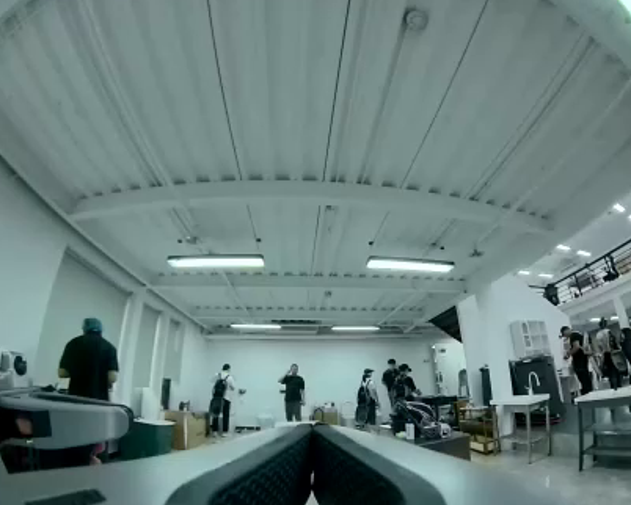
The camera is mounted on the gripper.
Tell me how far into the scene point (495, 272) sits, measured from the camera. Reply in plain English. Somewhere near 3.19 m.
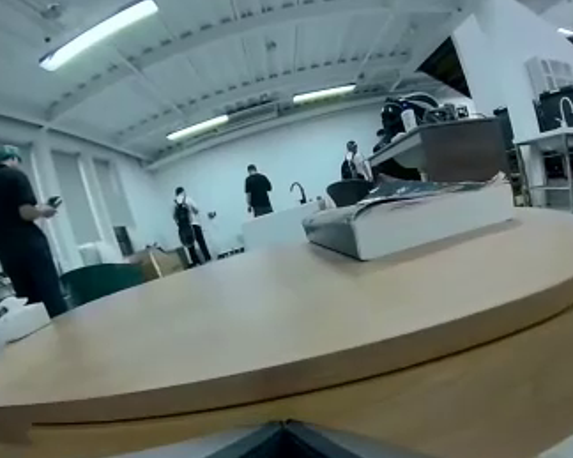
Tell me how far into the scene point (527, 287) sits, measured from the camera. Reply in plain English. Somewhere near 0.09 m.
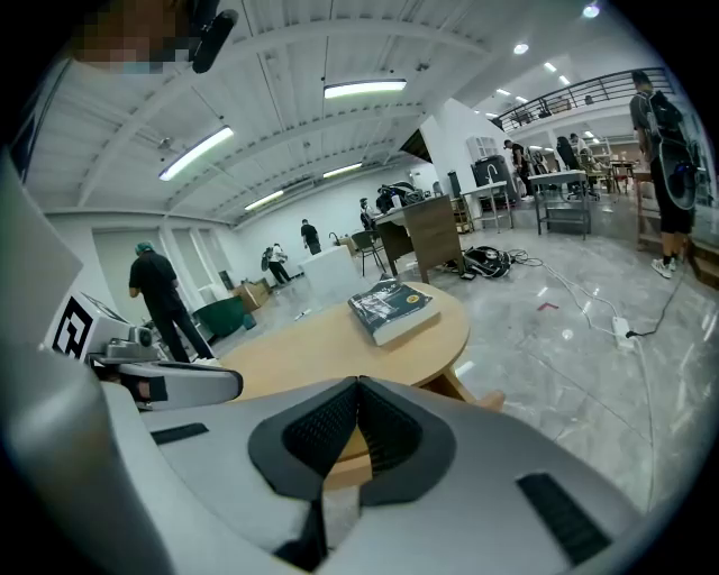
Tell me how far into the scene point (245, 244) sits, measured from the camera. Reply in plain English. Somewhere near 4.31 m.
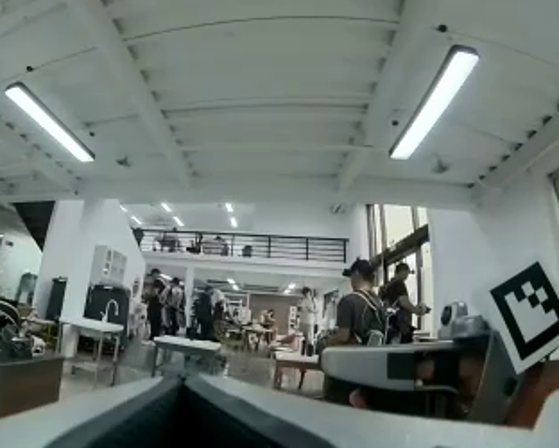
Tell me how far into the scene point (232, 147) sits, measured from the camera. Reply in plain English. Somewhere near 2.80 m.
